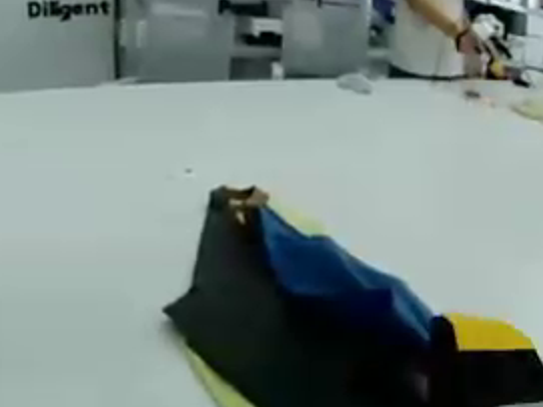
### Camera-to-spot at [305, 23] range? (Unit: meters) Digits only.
2.34

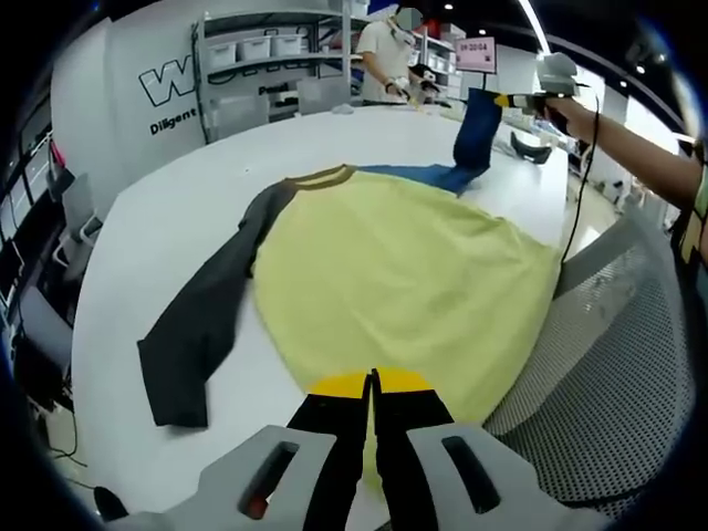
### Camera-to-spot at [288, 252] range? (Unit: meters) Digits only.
0.26

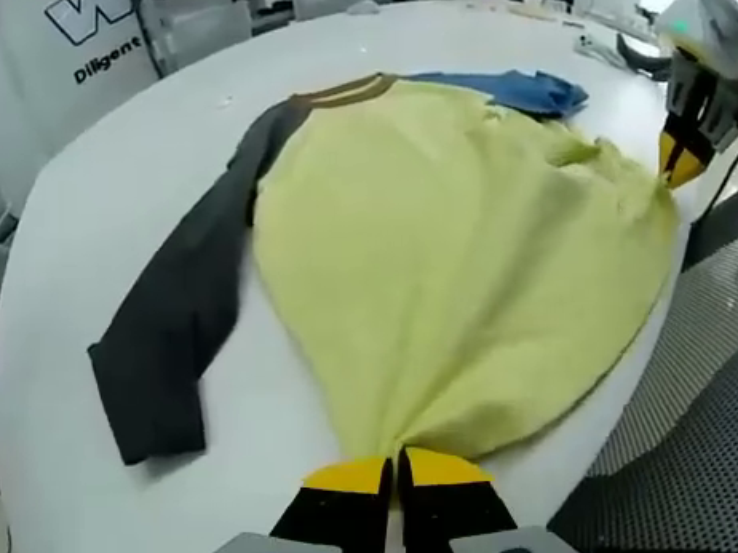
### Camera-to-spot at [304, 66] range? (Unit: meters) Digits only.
0.50

